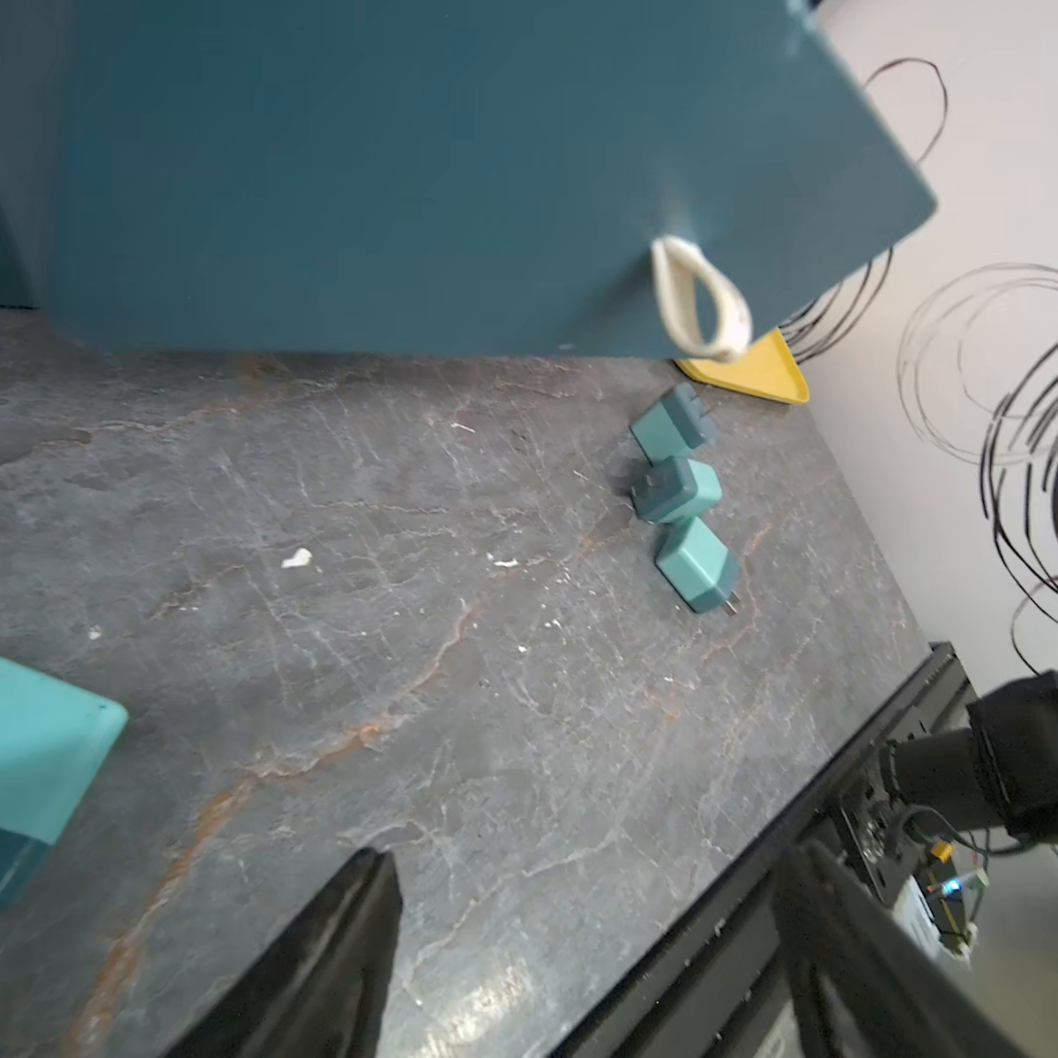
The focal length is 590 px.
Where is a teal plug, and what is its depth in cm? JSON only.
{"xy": [694, 560], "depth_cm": 36.4}
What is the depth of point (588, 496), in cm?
36.0
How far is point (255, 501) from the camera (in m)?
0.224
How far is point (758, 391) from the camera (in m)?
0.590
